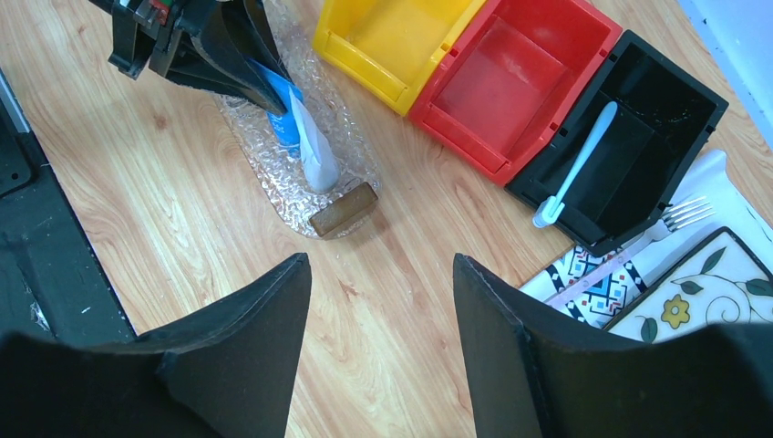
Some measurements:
Question: Still short of the black bin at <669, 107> after the jaws advance 110 mm straight ahead?
(A) Yes (B) No
Answer: (A) Yes

Question: how far are the fingertips from the fork?
(A) 209 mm (B) 449 mm
Answer: (B) 449 mm

Question: What is the remaining forward travel for the fingers to reach the toothbrush at <551, 207>?
(A) 712 mm (B) 337 mm (C) 160 mm (D) 76 mm
Answer: (C) 160 mm

Question: What side-to-side motion aligns the claw with the black bin?
(A) 302 mm right (B) 302 mm left
Answer: (A) 302 mm right

